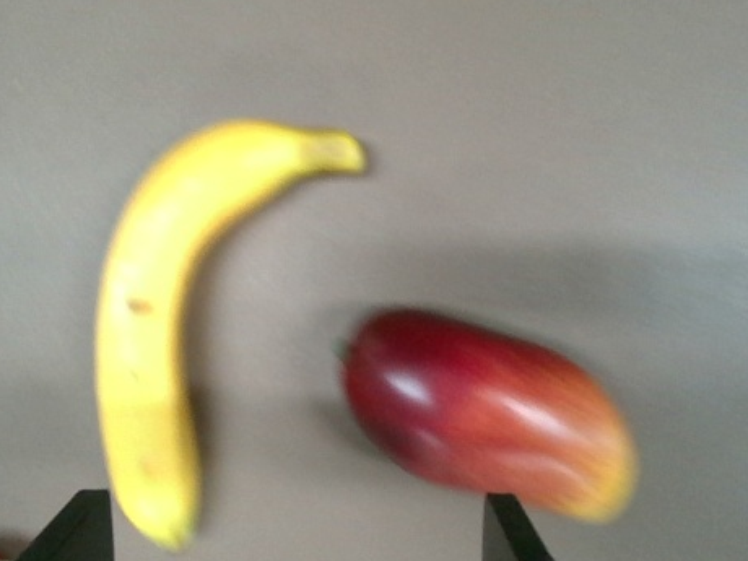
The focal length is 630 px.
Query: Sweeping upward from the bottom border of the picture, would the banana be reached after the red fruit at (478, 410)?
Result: yes
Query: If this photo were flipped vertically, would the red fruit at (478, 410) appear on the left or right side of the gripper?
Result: right
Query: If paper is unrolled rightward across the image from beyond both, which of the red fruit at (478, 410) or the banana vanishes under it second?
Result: the red fruit
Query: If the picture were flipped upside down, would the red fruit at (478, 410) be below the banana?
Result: no
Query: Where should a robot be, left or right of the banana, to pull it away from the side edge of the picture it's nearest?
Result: right
